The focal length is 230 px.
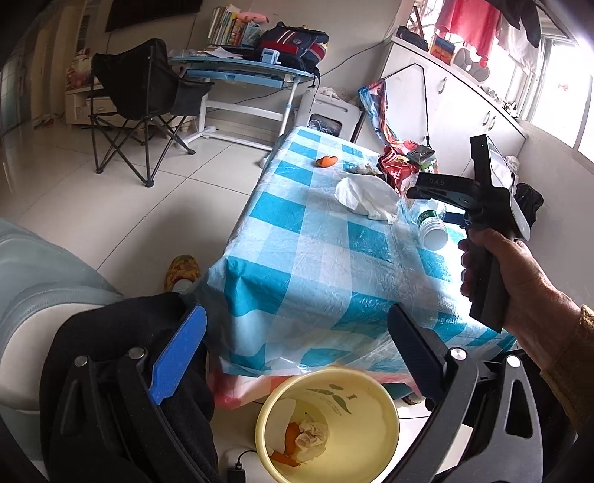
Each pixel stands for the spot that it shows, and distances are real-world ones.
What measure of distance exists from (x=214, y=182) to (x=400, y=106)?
112.6 centimetres

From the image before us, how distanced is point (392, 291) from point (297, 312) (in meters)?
0.10

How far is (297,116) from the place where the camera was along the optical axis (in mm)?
1234

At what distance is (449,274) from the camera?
0.26m

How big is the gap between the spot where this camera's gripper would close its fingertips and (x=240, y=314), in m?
0.09

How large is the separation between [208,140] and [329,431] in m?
1.65

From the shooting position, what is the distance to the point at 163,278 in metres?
0.60

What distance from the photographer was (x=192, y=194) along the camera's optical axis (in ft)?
3.05

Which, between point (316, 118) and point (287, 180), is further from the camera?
point (316, 118)

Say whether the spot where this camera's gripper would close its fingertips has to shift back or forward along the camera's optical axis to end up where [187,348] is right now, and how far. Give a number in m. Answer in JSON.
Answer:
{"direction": "back", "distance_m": 0.048}

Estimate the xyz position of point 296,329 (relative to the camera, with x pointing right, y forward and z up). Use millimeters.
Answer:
(1, 217, -88)

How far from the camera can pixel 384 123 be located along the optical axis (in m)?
1.11

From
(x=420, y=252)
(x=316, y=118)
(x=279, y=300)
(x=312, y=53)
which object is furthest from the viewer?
(x=316, y=118)

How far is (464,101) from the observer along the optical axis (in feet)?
3.02

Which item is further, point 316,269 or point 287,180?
point 287,180

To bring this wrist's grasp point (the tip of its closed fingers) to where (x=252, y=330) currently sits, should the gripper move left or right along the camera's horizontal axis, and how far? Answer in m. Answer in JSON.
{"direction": "left", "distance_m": 0.042}

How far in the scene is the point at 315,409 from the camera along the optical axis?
1.412 feet

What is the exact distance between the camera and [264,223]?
23.1 centimetres

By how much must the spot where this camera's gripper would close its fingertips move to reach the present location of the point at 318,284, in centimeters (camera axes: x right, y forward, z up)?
(2.0, 6.1, -0.2)

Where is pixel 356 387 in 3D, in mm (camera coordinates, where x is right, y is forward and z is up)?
(102, 319, -245)

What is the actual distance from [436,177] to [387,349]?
20.9 cm

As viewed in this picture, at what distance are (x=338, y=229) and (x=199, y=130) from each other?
1.53 m

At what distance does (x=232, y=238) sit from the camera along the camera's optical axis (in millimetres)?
204

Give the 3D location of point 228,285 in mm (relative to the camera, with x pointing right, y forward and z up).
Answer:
(-57, 187, -37)

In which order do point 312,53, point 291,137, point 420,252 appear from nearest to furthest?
point 420,252 < point 291,137 < point 312,53

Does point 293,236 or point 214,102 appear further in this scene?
point 214,102

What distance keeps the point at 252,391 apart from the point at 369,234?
10.76 inches
